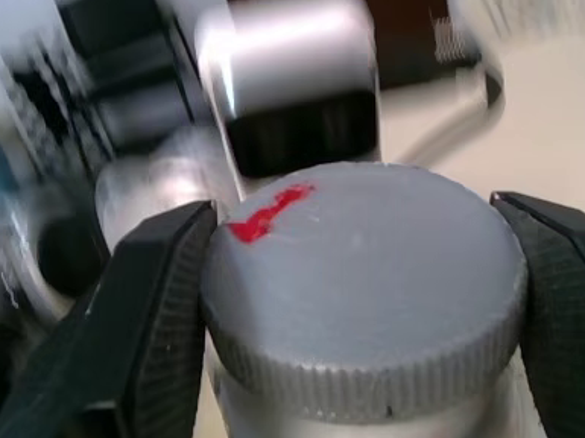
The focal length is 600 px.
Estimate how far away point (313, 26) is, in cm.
14.7
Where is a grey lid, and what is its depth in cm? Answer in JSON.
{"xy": [365, 285], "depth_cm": 8.2}
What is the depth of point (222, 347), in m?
0.08
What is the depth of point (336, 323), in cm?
7.7
